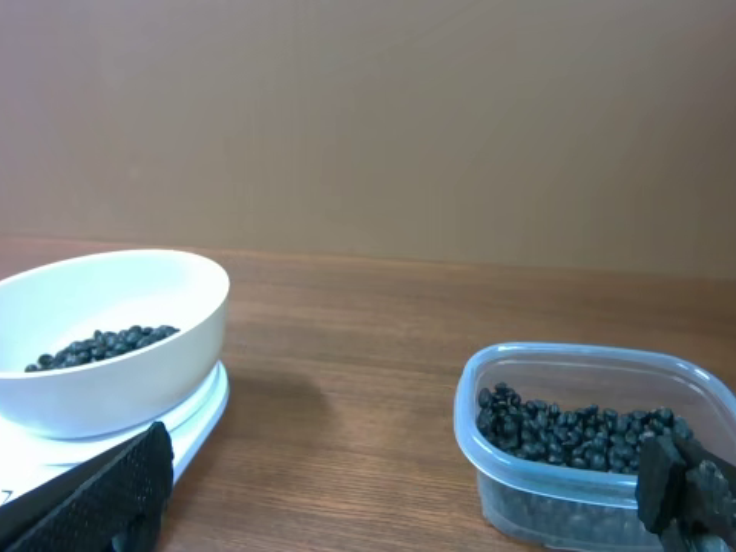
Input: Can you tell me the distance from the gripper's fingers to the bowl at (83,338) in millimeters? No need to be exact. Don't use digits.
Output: three hundred eighty-seven millimetres
